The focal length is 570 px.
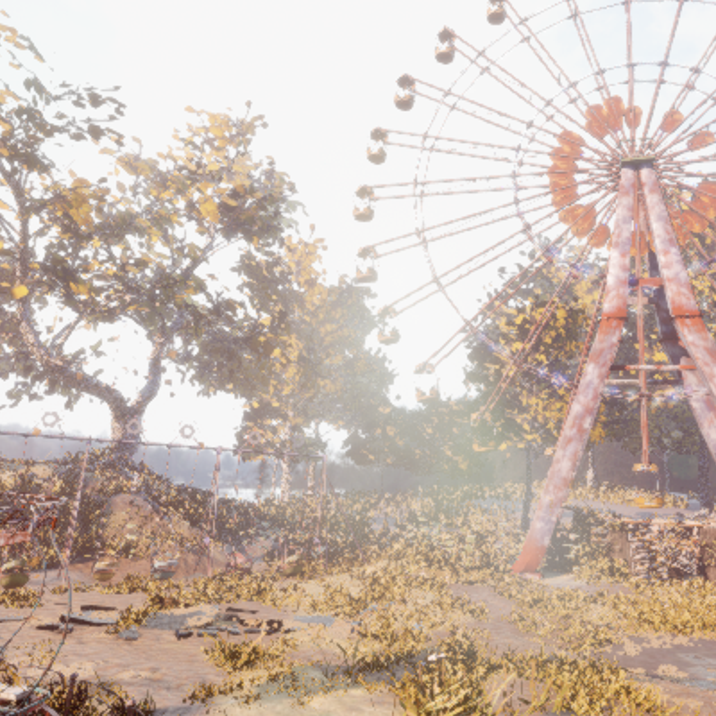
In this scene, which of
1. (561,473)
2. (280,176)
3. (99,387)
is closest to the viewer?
(561,473)

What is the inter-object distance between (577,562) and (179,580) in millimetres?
22043

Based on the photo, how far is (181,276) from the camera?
3660 centimetres

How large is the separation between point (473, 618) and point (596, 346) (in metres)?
20.3

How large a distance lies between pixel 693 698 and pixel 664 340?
98.4ft

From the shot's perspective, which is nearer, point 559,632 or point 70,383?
point 559,632

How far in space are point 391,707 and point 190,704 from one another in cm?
409

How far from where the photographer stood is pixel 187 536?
36.0m

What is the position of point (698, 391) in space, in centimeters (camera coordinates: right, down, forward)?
(2148, 204, 3424)

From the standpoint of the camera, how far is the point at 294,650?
1637cm

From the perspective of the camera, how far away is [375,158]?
4787cm

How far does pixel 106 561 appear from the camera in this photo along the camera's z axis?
29727mm

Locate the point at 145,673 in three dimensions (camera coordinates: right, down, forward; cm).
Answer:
(-477, 719, 1434)

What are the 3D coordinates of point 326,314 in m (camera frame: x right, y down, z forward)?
(-3.56, -5.66, 71.50)

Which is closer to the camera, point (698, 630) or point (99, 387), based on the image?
point (698, 630)

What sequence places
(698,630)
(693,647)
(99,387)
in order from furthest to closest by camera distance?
(99,387) > (698,630) > (693,647)

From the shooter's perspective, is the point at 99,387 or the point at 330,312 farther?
the point at 330,312

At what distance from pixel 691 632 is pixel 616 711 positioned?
12.5m

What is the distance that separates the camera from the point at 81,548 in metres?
32.2

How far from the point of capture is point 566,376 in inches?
2156

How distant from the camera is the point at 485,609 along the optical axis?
71.4ft

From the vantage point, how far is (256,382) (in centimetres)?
6216

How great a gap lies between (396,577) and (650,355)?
45670mm
